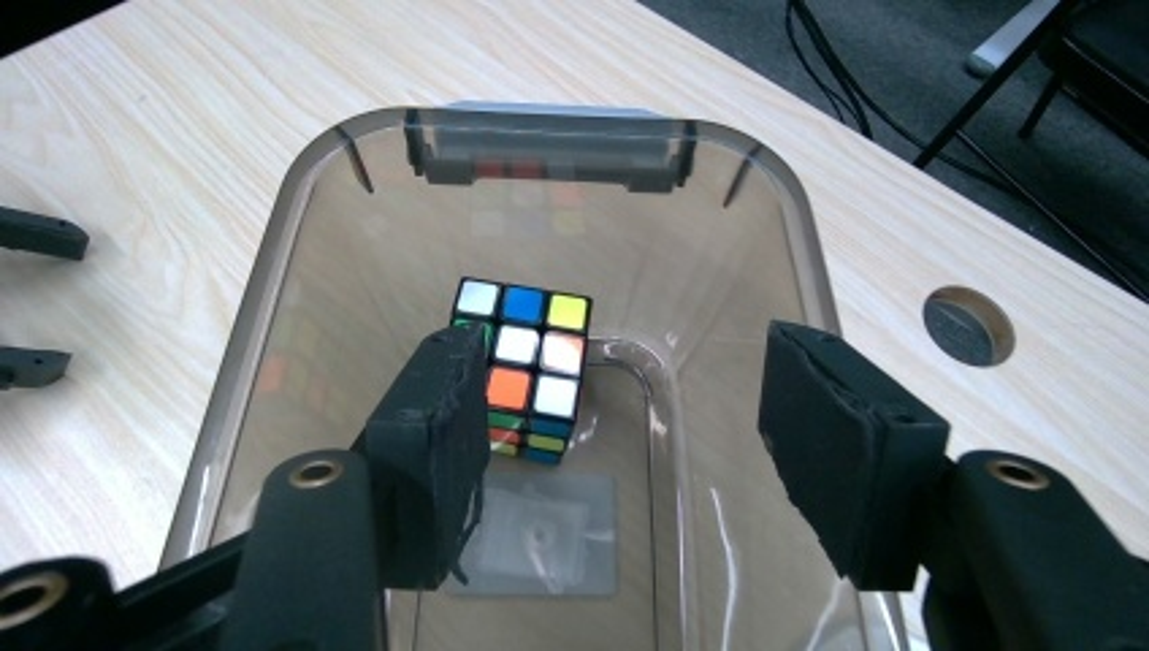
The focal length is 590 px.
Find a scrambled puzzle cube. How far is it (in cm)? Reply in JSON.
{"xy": [537, 318], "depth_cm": 23.5}
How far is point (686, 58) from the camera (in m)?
0.402
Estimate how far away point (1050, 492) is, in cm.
6.2
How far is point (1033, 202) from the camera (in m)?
1.129
